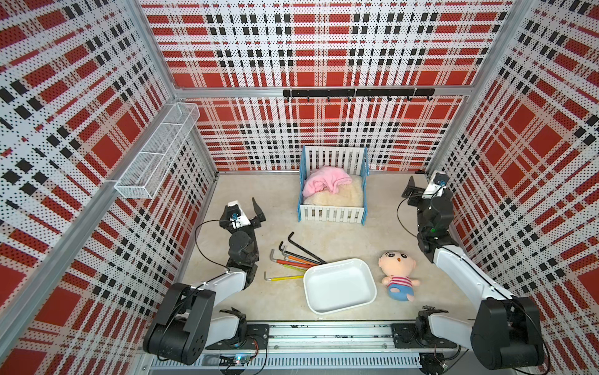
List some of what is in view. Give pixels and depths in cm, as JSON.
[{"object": "red hex key", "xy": [272, 251], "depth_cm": 94.2}, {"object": "orange hex key", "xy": [283, 252], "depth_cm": 93.2}, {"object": "small black hex key", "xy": [281, 243], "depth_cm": 96.7}, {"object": "cream fleece mattress", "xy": [353, 193], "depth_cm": 103.2}, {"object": "blue white toy crib", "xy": [333, 179], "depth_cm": 98.8}, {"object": "white plastic storage box", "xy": [343, 284], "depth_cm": 85.5}]
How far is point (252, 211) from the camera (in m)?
1.09
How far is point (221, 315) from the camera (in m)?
0.62
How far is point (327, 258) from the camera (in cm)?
93.3
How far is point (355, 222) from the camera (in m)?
1.02
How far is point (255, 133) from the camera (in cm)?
110.2
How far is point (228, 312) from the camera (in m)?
0.67
